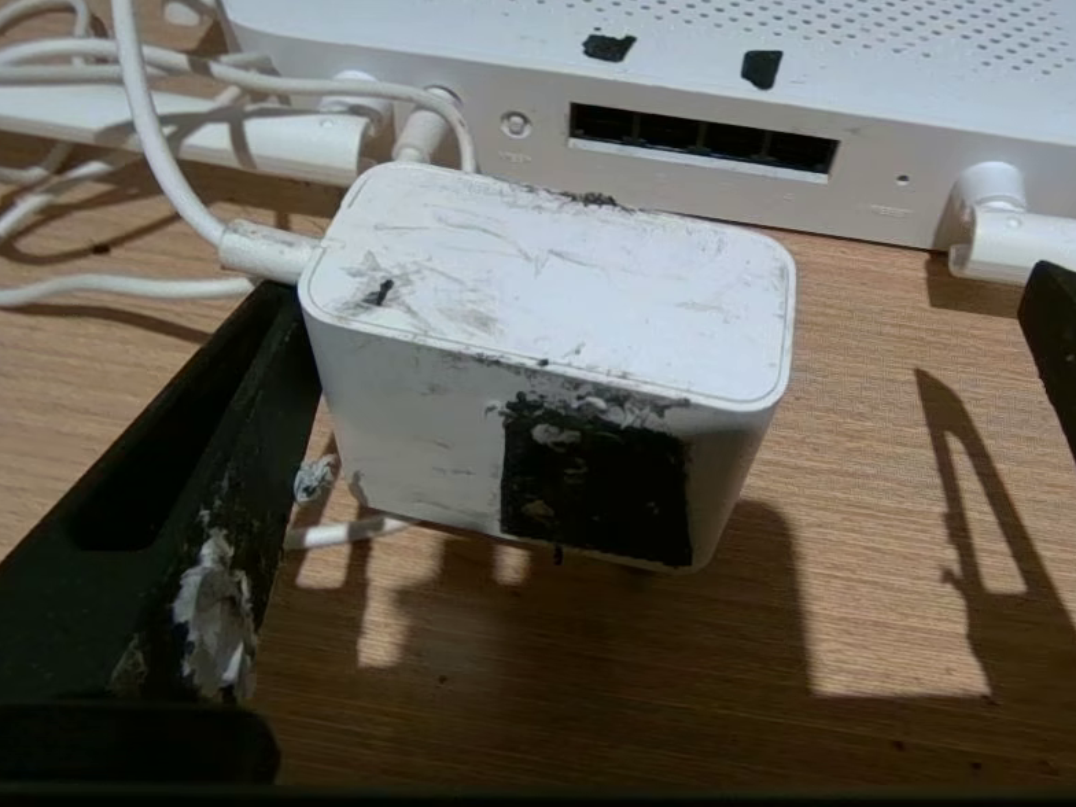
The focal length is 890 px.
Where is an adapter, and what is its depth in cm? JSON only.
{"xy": [552, 356], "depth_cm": 8.8}
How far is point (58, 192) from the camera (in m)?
0.186
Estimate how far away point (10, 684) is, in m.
0.061
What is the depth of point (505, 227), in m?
0.097
